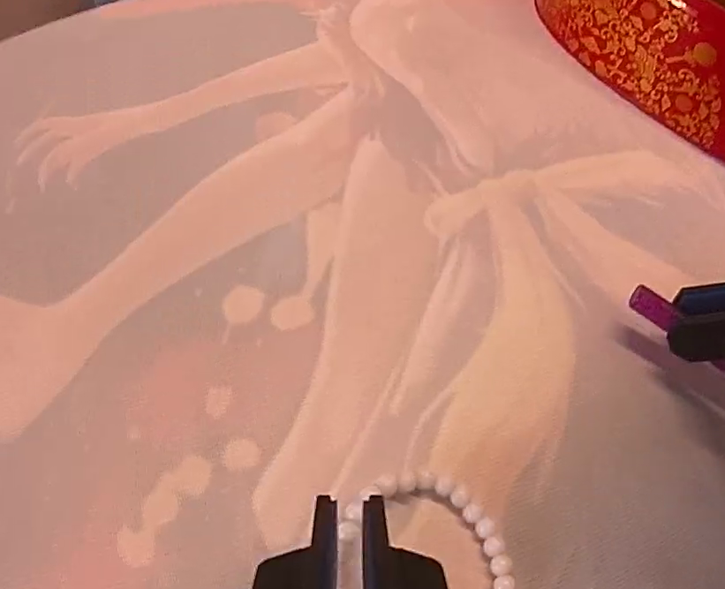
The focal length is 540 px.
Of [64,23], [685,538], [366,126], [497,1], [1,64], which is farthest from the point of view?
[497,1]

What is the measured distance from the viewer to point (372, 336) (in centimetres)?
17.5

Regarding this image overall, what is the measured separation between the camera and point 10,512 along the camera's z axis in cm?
13.0

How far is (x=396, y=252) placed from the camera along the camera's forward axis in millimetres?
196

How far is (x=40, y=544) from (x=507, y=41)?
34.0 centimetres

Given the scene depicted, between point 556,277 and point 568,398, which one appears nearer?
point 568,398

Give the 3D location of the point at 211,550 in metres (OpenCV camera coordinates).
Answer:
(-0.042, 0.069, 0.132)

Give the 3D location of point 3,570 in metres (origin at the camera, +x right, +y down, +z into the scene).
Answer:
(-0.108, 0.078, 0.120)

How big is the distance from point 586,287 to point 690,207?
0.096 m

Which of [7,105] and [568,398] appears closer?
[568,398]

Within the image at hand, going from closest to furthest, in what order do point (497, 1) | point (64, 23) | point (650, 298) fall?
point (650, 298) → point (64, 23) → point (497, 1)

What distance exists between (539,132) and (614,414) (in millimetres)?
145

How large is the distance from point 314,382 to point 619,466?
10.3 centimetres

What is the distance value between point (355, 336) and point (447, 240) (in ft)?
0.180

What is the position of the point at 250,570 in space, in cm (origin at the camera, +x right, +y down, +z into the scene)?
(-3.1, 7.4, 13.0)

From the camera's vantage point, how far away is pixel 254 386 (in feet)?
0.531

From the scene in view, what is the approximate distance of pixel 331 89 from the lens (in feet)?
0.823

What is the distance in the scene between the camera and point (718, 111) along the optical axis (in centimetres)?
24.5

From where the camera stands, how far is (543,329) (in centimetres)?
18.3

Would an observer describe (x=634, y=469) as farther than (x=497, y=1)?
No

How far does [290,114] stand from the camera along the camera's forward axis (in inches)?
9.36

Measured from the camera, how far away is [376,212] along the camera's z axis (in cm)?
20.6

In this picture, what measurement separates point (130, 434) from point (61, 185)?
123 mm
